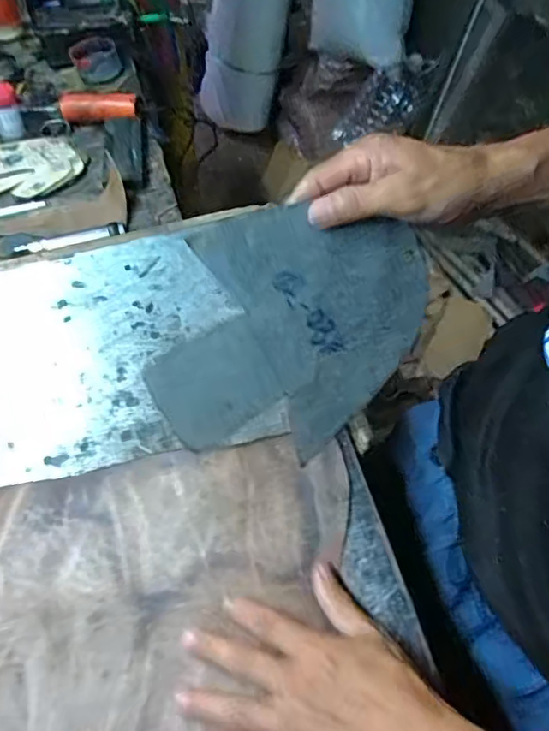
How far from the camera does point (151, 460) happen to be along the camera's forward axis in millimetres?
470

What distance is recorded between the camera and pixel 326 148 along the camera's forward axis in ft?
5.795

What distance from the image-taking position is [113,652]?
0.396m

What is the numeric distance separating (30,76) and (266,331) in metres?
0.789

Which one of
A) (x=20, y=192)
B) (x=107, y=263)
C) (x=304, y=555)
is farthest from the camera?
(x=20, y=192)

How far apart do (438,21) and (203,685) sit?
2001 millimetres

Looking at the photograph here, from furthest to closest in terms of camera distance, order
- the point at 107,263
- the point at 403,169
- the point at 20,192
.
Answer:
the point at 20,192 → the point at 107,263 → the point at 403,169

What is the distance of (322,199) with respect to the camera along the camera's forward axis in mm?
359

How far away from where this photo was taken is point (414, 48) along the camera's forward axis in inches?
68.68

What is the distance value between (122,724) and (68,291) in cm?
38.6

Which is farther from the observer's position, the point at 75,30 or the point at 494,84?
the point at 494,84

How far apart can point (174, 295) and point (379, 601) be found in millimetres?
341

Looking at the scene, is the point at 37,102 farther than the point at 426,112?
No

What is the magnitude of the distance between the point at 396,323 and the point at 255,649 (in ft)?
0.823

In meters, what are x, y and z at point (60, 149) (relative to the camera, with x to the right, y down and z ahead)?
(-0.294, -0.302, 0.744)

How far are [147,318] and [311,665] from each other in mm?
340

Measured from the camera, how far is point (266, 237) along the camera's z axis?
1.166 ft

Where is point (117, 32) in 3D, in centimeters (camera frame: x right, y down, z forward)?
(-25.8, -55.6, 87.8)

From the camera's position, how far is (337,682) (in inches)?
13.62

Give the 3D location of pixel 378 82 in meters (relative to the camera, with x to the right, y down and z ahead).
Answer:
(0.330, -0.895, 1.659)

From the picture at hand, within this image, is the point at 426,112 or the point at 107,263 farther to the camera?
the point at 426,112

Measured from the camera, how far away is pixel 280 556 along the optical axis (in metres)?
0.428

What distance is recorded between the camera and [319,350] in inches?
15.99
